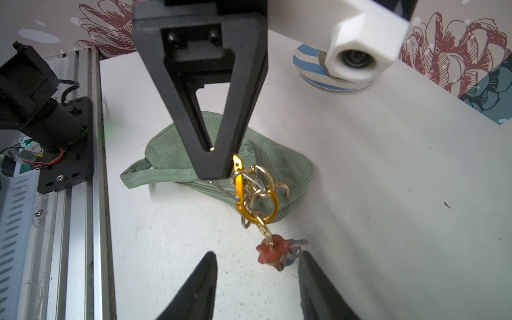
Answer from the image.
In the left-right direction, the orange clip at (239, 191) is displaced from the claw by 1.1 cm left.
Depth-wise, along the approach, the orange clip at (239, 191) lies in front of the fingers by 2.4 cm.
